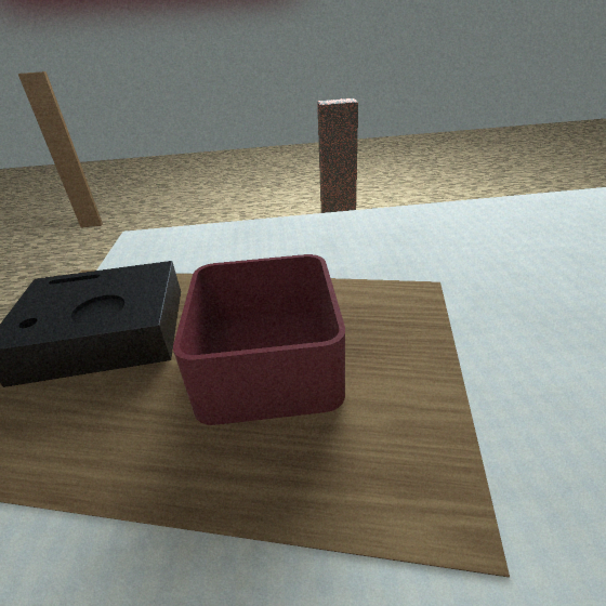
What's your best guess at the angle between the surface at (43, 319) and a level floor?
1°
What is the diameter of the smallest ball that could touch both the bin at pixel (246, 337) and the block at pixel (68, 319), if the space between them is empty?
2.7 cm
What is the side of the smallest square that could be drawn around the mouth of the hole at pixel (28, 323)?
1.4 cm
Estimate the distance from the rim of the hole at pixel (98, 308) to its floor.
0.4 cm
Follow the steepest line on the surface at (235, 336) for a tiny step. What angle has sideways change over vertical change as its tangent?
90°
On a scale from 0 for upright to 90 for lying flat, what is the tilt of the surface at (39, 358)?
0°
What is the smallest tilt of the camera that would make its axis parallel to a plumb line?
55°
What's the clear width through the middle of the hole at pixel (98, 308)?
4.3 cm
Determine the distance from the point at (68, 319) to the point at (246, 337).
14.7 cm
